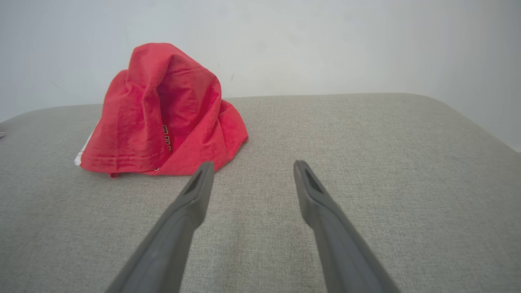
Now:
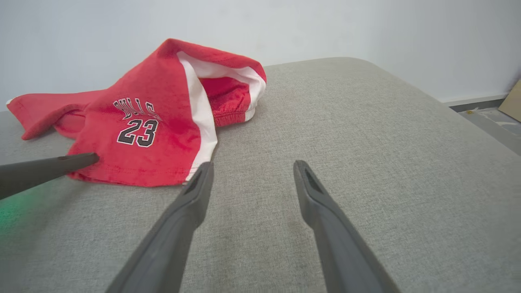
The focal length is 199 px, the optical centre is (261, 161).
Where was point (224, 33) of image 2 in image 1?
[292, 58]
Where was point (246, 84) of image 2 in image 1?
moved
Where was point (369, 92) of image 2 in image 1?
[453, 142]
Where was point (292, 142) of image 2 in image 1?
[374, 189]
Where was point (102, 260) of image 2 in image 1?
[185, 282]
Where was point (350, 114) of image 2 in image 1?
[435, 166]
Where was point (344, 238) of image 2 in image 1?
on the gripper
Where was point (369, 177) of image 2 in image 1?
[463, 246]
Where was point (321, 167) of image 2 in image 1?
[408, 224]
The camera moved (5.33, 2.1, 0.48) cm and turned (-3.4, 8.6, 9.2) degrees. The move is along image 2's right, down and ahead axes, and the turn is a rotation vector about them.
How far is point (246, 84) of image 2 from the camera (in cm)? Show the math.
In image 1: it moved, so can't triangulate
Depth by eye ≈ 22.6 cm
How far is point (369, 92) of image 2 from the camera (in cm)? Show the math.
In image 1: (453, 142)
Lens distortion: too large to triangulate
Depth by eye ≈ 29.4 cm
